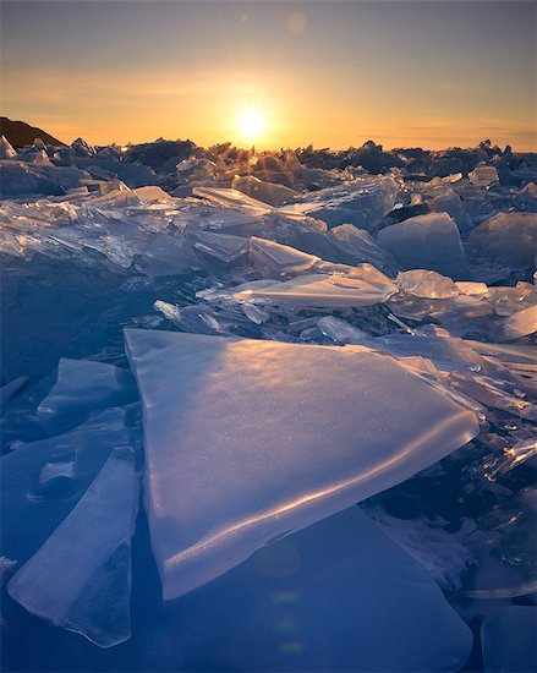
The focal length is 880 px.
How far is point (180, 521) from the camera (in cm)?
191.5
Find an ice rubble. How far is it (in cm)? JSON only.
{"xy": [88, 559], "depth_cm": 202.7}
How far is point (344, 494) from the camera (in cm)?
198.8
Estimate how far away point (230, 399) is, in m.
2.381
